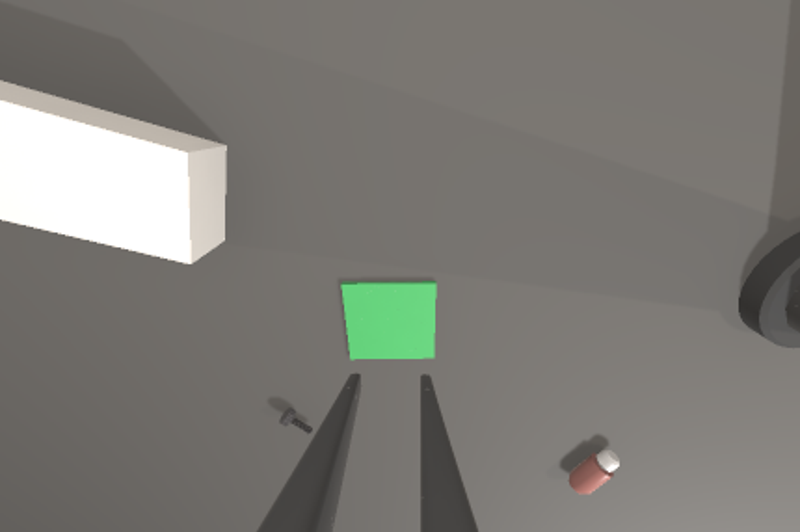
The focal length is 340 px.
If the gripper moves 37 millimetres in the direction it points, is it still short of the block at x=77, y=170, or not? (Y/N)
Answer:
Y.
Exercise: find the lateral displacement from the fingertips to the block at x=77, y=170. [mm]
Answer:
152 millimetres left.
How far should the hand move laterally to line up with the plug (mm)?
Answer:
170 millimetres right.
